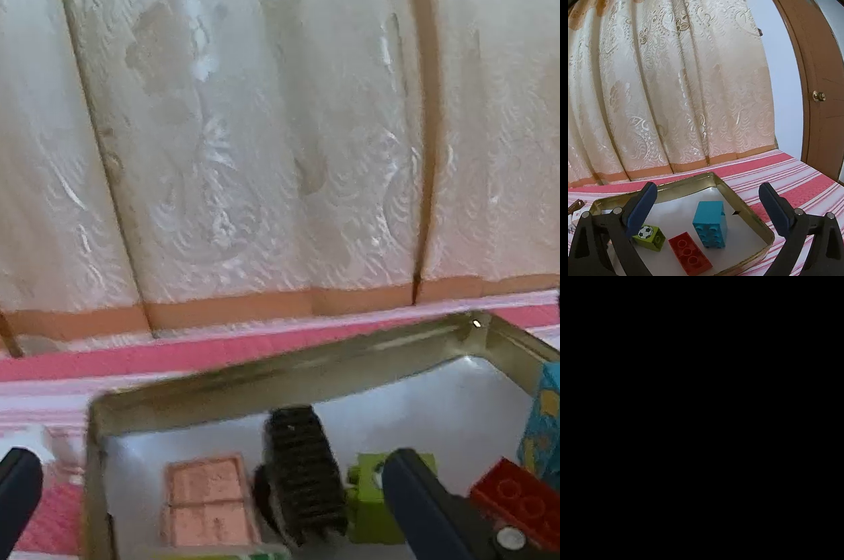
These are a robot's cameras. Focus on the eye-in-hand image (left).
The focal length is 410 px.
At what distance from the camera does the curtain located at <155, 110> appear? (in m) ~0.303 m
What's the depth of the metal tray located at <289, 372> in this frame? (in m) ~0.248 m
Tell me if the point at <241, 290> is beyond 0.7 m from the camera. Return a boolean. false
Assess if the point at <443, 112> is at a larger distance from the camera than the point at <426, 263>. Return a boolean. false
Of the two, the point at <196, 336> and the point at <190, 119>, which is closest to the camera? the point at <190, 119>
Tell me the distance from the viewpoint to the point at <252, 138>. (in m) ~0.321 m
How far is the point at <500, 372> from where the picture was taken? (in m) ~0.278 m
